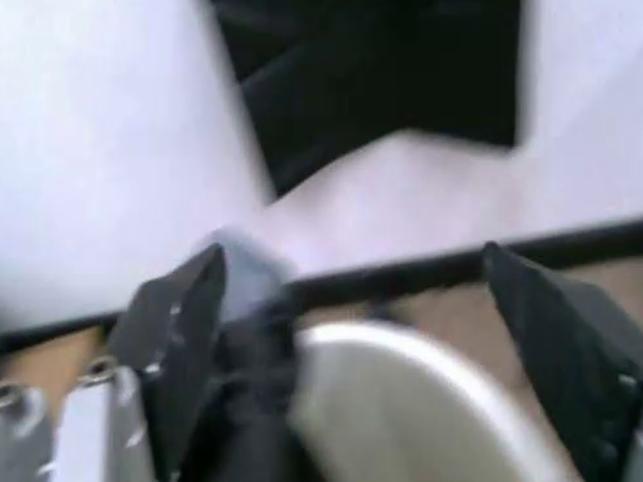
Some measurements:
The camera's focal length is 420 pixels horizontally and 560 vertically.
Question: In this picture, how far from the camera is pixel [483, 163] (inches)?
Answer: 20.5 inches

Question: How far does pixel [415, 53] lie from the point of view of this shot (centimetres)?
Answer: 42.2 centimetres

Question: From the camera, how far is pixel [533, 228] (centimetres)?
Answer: 56.6 centimetres

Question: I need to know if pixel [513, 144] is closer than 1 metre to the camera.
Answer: Yes

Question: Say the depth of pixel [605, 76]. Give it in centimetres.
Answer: 45.8 centimetres

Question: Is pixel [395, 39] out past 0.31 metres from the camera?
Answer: Yes

